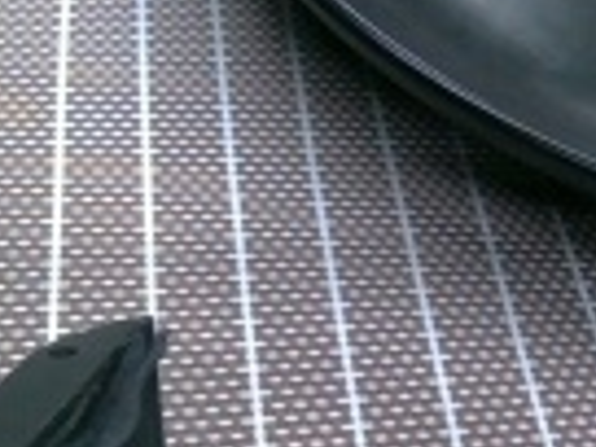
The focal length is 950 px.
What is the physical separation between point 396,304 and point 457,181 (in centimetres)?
2.9

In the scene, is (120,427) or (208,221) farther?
(208,221)

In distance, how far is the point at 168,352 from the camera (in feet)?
0.430

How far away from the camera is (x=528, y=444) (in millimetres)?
124

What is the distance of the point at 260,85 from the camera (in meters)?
0.169

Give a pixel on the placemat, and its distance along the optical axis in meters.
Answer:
[387,436], 0.124 meters

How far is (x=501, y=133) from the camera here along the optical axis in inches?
4.99

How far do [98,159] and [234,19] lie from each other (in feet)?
0.139

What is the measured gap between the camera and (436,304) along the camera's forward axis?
0.139 meters

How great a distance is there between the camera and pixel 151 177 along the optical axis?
5.99 inches

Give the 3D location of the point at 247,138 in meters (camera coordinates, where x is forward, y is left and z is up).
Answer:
(0.160, 0.008, 0.014)

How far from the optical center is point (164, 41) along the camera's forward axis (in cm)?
17.4

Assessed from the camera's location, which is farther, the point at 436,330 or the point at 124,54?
the point at 124,54

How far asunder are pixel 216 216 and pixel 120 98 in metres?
0.029

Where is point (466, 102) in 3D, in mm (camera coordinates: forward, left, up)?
(128, -23, 16)

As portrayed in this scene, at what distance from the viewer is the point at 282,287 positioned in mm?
140

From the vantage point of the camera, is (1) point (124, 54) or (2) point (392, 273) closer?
(2) point (392, 273)
